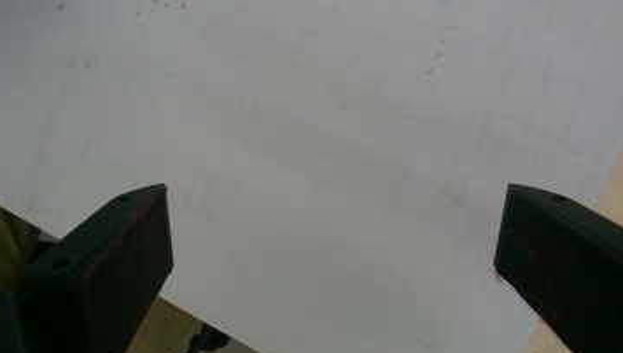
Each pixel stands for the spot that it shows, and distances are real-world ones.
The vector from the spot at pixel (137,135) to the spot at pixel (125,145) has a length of 0.5 in.
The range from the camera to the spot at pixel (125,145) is 11.1 in.
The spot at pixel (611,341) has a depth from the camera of 2.6 in.
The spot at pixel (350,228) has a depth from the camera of 10.1 in.
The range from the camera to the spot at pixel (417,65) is 10.2 in.
